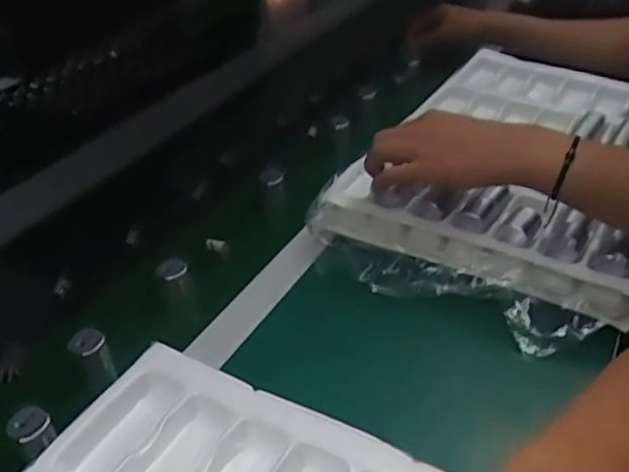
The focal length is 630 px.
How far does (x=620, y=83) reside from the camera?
32.76 inches

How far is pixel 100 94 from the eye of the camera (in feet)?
3.828

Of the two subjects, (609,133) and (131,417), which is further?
(609,133)

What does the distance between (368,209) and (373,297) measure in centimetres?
9.0

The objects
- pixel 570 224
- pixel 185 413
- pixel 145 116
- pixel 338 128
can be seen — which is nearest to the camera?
pixel 185 413

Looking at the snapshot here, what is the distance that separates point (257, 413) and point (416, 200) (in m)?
0.288

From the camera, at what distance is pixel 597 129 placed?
2.560 feet

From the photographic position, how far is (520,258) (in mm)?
558

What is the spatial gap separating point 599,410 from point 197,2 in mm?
1224

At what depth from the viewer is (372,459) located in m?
0.395

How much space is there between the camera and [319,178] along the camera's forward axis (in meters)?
0.968

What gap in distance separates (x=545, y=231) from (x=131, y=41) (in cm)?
83.8

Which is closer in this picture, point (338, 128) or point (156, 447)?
point (156, 447)

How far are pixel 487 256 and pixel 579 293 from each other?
85 mm

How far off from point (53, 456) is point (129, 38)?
0.901 meters

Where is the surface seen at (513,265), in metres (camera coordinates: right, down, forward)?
(0.176, 0.026, 0.560)

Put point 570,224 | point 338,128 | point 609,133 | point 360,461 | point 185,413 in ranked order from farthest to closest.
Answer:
point 338,128
point 609,133
point 570,224
point 185,413
point 360,461

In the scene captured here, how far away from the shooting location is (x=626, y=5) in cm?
104.2

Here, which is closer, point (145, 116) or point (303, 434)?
point (303, 434)

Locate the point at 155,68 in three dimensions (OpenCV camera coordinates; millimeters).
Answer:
(-288, -303, 1164)

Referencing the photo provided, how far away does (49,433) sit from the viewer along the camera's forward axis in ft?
1.557

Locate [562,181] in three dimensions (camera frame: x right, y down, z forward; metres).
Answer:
(0.207, -0.046, 0.530)

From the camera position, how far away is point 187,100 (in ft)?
3.963
